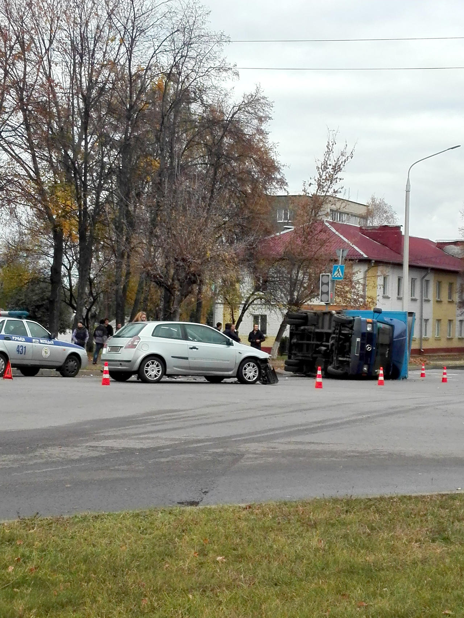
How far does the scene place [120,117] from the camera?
32.5 m

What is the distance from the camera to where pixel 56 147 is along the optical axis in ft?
100

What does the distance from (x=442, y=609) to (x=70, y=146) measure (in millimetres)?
28552

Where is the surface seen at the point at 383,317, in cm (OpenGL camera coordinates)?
(497, -29, -2741)

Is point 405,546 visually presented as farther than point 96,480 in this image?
No

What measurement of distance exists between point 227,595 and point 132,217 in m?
29.7

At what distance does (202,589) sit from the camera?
4.71 metres

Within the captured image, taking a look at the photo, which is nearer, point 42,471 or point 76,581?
point 76,581

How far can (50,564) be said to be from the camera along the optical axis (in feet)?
16.8

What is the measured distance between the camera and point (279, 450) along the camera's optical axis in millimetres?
10180

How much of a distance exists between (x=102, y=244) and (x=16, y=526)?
32.1 meters

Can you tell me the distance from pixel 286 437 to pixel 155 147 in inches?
989

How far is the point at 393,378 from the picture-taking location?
27609 millimetres

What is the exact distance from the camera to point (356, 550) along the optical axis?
5.59 metres

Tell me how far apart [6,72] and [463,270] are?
4473 centimetres

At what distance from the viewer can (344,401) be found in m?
16.8

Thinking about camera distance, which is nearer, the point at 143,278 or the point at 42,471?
the point at 42,471

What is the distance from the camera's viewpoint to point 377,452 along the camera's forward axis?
33.6 feet

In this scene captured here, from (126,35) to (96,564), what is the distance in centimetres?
2943

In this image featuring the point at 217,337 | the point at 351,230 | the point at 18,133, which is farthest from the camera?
the point at 351,230

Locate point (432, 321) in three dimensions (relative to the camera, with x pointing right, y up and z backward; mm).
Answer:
(15927, -980, -66375)

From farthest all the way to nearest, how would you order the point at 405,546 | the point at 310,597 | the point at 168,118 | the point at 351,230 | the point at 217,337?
the point at 351,230 > the point at 168,118 > the point at 217,337 > the point at 405,546 > the point at 310,597

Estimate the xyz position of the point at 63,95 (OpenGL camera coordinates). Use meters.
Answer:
(-6.31, 7.98, -31.20)
